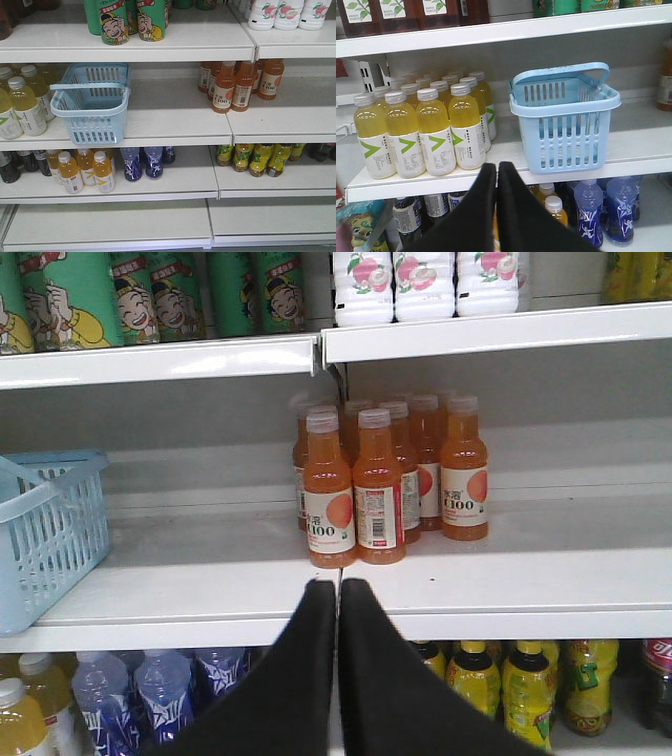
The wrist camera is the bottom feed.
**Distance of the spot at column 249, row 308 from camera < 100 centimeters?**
Yep.

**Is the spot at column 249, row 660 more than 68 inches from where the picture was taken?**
Nope.

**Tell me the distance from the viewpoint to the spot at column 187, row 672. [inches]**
In this image, the depth of the spot at column 187, row 672 is roughly 28.5 inches.

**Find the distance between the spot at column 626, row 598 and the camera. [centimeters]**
The depth of the spot at column 626, row 598 is 55.6 centimeters.

